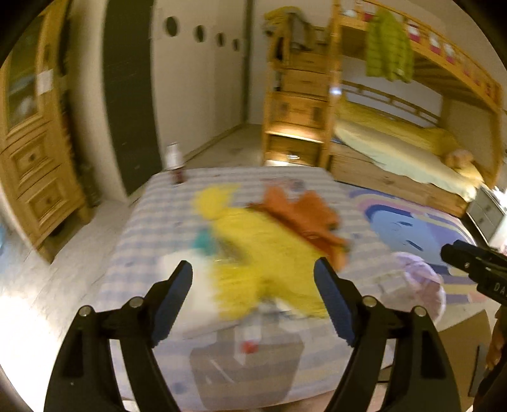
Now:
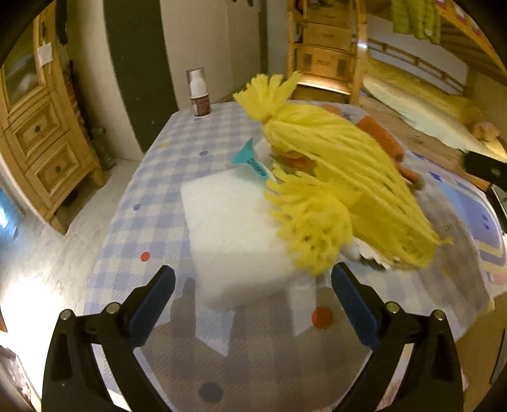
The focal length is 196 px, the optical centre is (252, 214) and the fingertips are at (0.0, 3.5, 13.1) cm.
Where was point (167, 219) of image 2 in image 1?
[151, 277]
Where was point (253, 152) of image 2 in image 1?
[208, 236]
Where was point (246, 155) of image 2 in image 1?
[204, 237]
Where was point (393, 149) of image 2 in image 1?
[328, 219]
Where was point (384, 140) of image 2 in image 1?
[320, 213]
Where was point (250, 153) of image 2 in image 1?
[206, 237]
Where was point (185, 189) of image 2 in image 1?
[164, 259]
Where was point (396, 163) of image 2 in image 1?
[325, 233]
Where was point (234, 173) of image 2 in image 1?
[194, 252]
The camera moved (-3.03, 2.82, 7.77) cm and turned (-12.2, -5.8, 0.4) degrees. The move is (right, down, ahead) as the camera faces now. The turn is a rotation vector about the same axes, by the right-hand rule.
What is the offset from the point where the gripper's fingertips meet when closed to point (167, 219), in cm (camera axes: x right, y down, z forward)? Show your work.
Match in image 1: (151, 277)
Lens distortion: too large to triangulate
Depth ≈ 16.7 cm
Right of the camera ≈ -7.8 cm
Down from the camera ≈ 0.5 cm
From the fingertips = (right, down, depth) - fingertips = (-7.8, 0.5, 16.7) - (0.0, 3.5, 13.1) = (-7.8, -3.0, 3.6) cm
Would the fingertips close on that exact spot? no
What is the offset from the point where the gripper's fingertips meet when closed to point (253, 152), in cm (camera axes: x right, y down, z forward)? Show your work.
Match in image 1: (208, 236)
Lens distortion: too large to triangulate
Depth ≈ 15.5 cm
Right of the camera ≈ 0.1 cm
Down from the camera ≈ -5.1 cm
From the fingertips = (right, down, depth) - fingertips = (0.1, -5.1, 15.5) - (0.0, 3.5, 13.1) = (0.1, -8.6, 2.4) cm
Would the fingertips close on that exact spot? no
